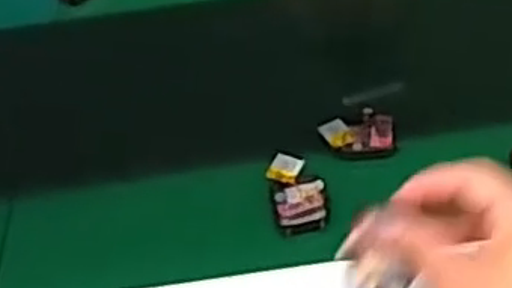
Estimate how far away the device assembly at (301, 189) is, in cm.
59.7
